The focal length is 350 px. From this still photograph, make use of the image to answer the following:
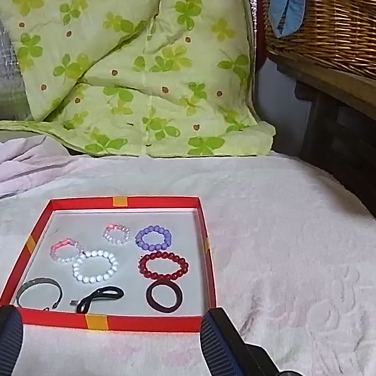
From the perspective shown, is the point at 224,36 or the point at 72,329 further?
the point at 224,36

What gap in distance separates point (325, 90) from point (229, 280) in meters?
0.608

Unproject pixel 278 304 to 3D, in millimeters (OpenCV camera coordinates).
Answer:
(128, 152, 442)

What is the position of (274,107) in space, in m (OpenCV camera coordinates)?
(0.328, -0.297, 1.232)

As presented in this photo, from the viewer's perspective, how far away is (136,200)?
601mm

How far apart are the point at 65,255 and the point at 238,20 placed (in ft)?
2.948

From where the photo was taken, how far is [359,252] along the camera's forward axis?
550mm

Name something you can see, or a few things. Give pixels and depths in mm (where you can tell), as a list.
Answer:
- dark bangle (163, 296)
- shallow red tray (102, 322): 368 mm
- green flowered quilt (119, 9): 931 mm
- wicker basket (339, 30): 707 mm
- grey bangle (36, 293)

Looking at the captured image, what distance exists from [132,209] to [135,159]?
258 millimetres

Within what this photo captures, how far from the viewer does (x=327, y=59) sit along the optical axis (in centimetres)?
75.2

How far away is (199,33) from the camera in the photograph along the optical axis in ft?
3.395

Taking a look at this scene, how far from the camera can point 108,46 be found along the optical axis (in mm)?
979

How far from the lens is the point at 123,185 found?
28.13 inches

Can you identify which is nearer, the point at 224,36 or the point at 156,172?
the point at 156,172

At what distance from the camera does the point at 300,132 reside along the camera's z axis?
1291mm

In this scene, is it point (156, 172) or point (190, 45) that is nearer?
point (156, 172)

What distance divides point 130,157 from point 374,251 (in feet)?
1.958

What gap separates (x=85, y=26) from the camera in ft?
3.059
